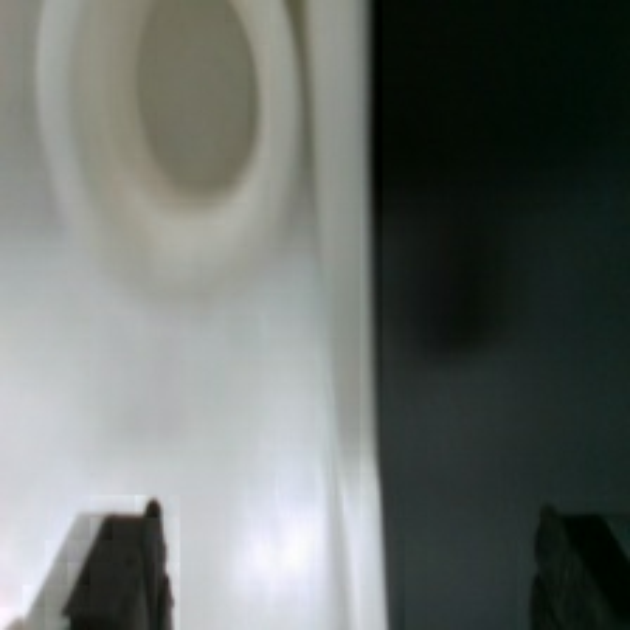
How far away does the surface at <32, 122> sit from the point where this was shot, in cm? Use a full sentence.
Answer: In camera coordinates, the surface at <32, 122> has a depth of 8.0 cm.
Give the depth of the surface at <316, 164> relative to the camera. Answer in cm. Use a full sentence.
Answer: The range from the camera to the surface at <316, 164> is 9.0 cm.
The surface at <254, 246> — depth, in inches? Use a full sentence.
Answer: Measured from the camera, the surface at <254, 246> is 3.6 in away.
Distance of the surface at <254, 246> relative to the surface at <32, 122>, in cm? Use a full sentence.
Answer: The direct distance between the surface at <32, 122> and the surface at <254, 246> works out to 4.2 cm.
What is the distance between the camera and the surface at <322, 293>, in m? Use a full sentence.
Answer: Relative to the camera, the surface at <322, 293> sits at a depth of 0.096 m.
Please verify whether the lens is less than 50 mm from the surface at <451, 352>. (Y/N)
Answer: N
